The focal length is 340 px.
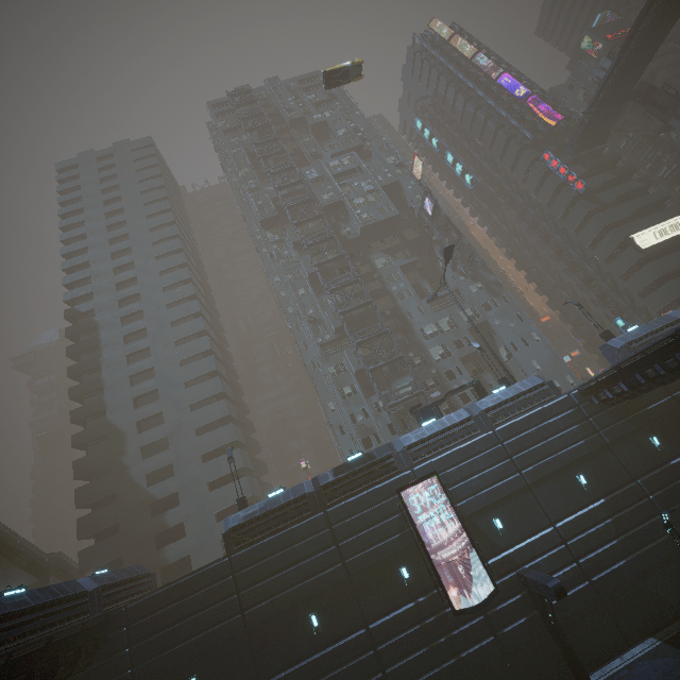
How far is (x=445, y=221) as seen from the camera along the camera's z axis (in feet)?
163

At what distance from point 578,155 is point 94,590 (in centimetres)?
7140

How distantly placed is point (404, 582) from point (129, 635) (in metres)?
15.3

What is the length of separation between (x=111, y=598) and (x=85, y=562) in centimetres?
1897

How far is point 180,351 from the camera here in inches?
1652

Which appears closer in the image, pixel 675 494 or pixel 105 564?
pixel 675 494

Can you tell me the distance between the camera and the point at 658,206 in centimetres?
4731

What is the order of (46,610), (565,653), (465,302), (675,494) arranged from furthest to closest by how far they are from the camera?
(465,302), (675,494), (565,653), (46,610)

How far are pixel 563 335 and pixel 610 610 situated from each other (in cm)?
6019

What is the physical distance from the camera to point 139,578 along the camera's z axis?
71.7ft

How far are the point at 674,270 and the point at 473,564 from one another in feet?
147

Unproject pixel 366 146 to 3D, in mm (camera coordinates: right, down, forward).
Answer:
(4469, -33292, 58375)

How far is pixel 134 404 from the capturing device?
39.4 m

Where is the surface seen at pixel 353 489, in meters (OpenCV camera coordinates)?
(0.84, 9.45, 21.53)

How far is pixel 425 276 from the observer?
5088 cm

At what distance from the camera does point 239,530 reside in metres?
20.7

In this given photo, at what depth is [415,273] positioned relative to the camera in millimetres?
47719

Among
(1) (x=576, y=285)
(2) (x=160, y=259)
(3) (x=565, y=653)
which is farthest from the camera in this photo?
(1) (x=576, y=285)

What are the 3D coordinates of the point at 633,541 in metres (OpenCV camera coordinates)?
(16.54, 11.33, 19.14)

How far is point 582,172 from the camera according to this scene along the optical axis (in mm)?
49125

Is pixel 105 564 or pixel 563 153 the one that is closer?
pixel 105 564

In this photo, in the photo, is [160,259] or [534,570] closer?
[534,570]

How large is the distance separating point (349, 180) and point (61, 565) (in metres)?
55.7
